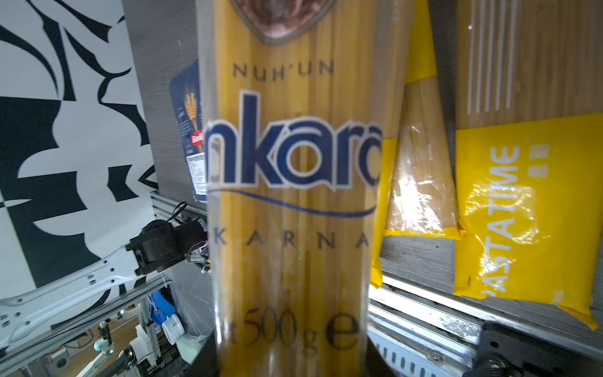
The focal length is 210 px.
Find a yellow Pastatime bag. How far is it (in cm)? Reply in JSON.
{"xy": [530, 166], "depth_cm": 15.1}
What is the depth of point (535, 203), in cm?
15.3
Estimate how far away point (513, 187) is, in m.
0.158
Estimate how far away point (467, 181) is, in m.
0.176
